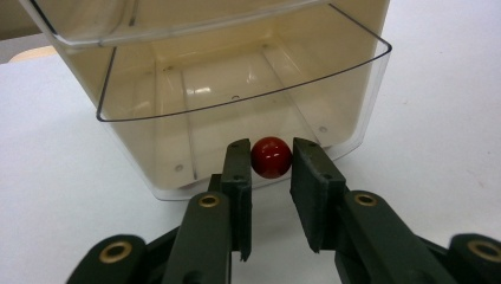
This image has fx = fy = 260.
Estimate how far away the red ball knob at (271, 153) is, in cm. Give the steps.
True size ≈ 1.5 cm
Opposite edges: (271, 137), (271, 178)
Size in pixels = 178 − 137 = 41 px
Depth = focal length × true size ÷ size in pixels = 260 × 1.5 ÷ 41 = 9.5 cm
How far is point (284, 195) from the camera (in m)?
0.156
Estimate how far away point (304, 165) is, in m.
0.082
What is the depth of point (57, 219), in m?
0.160
